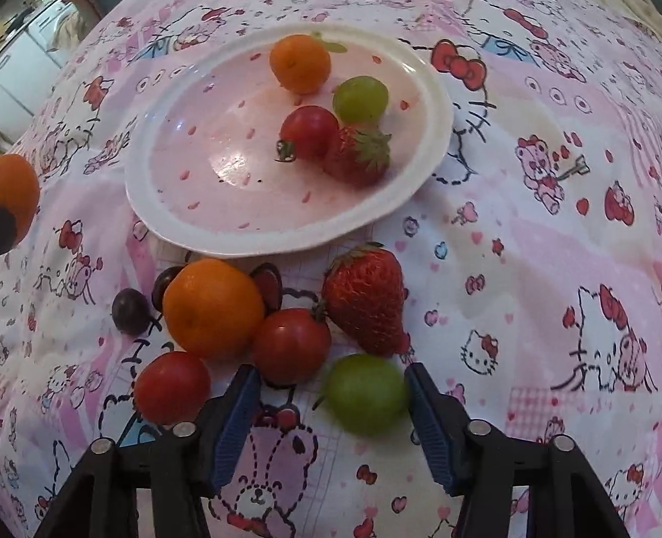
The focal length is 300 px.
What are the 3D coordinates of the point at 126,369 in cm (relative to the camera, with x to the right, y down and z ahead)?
(-10.3, 4.8, 12.1)

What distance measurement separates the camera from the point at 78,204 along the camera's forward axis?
0.158 meters

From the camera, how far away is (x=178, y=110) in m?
0.181

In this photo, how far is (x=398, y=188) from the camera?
0.131 metres

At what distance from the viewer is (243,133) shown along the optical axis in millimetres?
180

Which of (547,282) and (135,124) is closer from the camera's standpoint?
(547,282)

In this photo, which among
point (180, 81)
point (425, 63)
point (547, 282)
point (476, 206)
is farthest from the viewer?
point (180, 81)

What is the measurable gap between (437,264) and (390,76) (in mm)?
133

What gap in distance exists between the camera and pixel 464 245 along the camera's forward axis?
0.128 meters

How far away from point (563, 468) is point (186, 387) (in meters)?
0.125

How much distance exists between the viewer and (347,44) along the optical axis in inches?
7.10

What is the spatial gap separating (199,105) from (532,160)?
8.93 inches

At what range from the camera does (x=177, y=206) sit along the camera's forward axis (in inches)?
5.98

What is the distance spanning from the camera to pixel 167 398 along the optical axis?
0.096 m

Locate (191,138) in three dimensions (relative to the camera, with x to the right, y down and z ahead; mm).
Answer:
(-96, -92, 181)

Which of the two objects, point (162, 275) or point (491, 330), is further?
point (162, 275)

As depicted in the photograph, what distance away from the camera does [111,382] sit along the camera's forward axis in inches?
4.54

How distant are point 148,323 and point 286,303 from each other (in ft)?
0.260

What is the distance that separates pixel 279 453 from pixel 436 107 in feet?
0.621

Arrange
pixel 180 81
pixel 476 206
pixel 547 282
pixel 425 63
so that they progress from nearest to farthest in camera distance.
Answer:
pixel 547 282 → pixel 476 206 → pixel 425 63 → pixel 180 81

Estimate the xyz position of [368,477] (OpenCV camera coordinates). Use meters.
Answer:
(0.015, 0.083, 0.100)

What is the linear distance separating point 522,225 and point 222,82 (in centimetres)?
22.3
